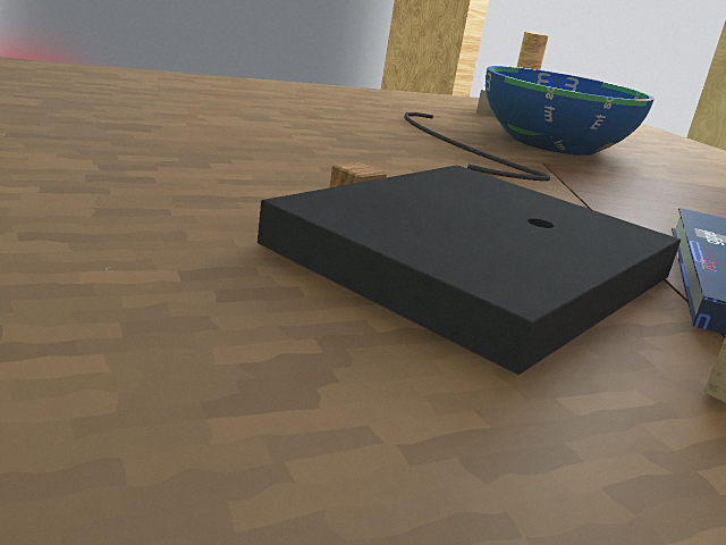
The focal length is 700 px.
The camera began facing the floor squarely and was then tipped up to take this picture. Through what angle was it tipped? 67°
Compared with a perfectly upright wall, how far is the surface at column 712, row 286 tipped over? 90°
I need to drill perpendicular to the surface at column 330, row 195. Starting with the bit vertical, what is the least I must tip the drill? 0°
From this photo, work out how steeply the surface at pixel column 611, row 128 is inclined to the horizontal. 62°
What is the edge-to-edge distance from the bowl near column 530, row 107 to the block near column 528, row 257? 19.7cm
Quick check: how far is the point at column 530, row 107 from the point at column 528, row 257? 33.9cm
